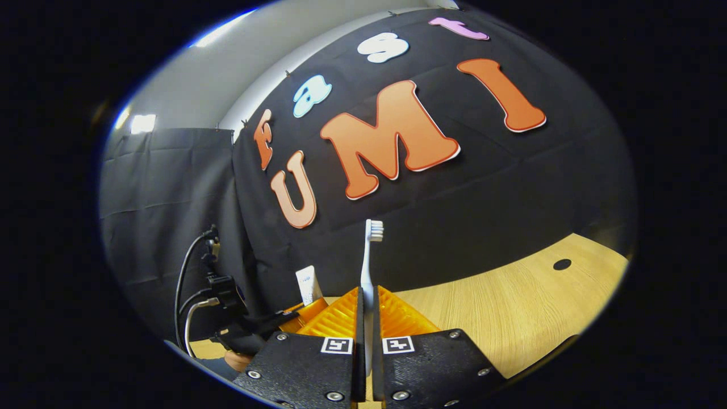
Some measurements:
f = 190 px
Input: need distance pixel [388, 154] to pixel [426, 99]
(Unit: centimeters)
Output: 22cm
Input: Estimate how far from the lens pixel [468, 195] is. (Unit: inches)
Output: 16in
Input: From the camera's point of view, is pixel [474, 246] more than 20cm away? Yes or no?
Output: yes
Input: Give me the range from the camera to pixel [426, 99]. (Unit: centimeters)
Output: 40cm
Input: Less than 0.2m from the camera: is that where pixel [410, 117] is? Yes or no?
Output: no
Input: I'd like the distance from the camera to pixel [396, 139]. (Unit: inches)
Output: 18in
